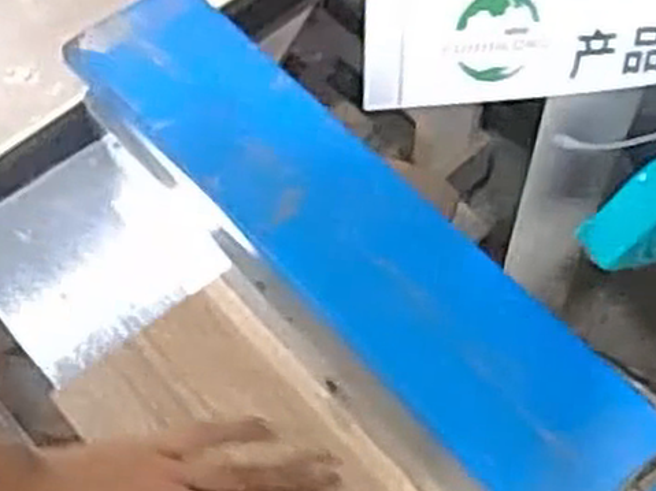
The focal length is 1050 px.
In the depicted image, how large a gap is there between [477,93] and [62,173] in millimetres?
478

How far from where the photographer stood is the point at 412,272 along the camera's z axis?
24.01 inches

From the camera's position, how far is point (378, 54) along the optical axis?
0.33 m

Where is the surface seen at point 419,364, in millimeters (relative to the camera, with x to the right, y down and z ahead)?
(51, 67, 580)

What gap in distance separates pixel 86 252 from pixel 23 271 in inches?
1.77

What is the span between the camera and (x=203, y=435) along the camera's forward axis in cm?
59.4

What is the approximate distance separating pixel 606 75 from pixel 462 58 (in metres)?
0.06

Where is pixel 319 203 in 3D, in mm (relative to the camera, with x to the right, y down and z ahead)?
(-5, -24, 633)

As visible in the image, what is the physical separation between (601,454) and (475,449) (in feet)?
0.21

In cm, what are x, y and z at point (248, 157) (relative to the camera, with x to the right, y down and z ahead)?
(-5.0, -5.3, 65.8)

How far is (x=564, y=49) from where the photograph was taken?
0.35m

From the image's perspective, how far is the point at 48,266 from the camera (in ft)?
2.40

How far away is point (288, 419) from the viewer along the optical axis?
25.50 inches

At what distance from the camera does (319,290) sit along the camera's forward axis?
0.61 meters

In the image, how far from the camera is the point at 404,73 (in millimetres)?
336

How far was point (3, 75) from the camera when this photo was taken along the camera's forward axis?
83.1cm
